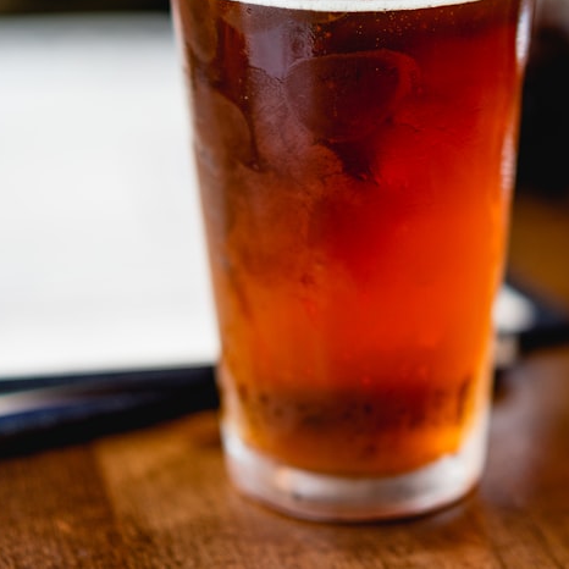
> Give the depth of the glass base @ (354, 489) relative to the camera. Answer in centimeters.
Around 47.3 cm
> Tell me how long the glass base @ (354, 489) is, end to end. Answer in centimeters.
Around 5.7 cm
